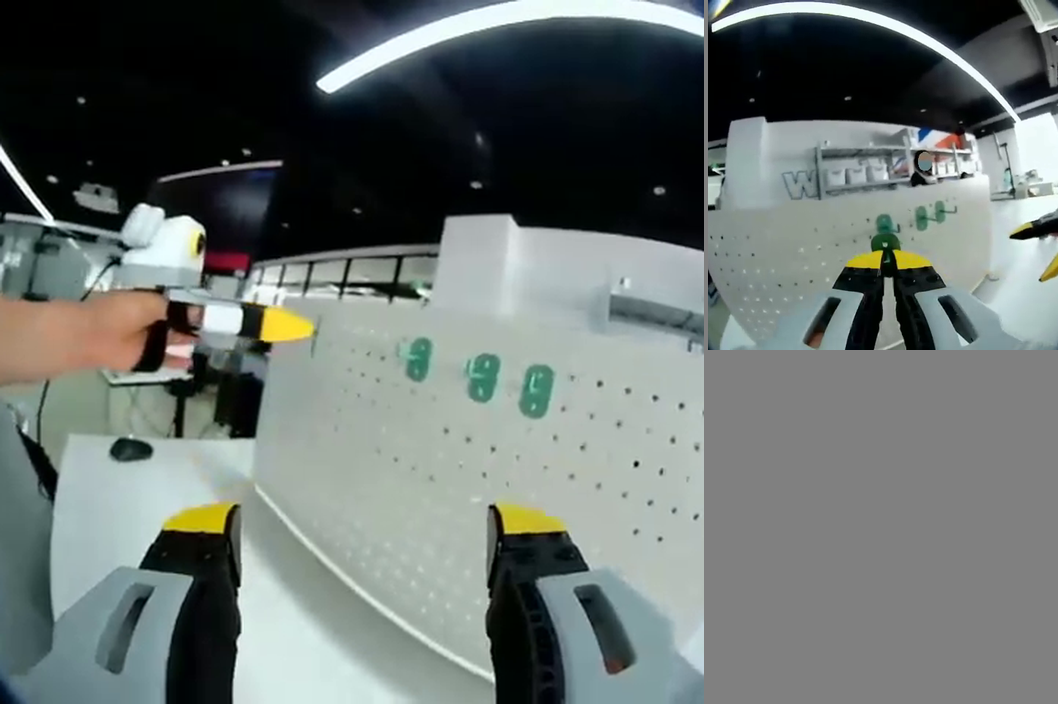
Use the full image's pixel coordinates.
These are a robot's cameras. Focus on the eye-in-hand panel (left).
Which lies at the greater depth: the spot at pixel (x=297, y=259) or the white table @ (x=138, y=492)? The spot at pixel (x=297, y=259) is further.
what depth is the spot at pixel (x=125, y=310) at Roughly 20.7 centimeters.
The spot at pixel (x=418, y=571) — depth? Estimated at 26.9 centimeters.
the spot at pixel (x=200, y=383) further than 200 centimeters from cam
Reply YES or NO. YES
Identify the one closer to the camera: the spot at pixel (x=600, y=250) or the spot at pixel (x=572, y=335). Pretty sure it's the spot at pixel (x=572, y=335).
